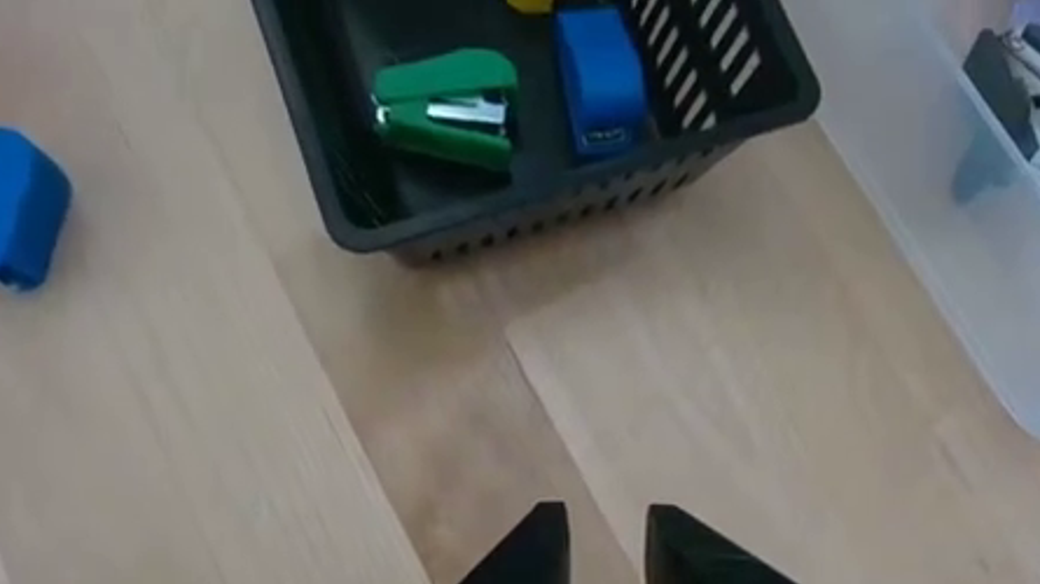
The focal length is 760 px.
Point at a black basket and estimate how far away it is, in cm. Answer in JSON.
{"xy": [358, 213], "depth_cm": 16.9}
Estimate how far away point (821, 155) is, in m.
0.224
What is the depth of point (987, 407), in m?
0.211
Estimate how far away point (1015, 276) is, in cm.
21.8
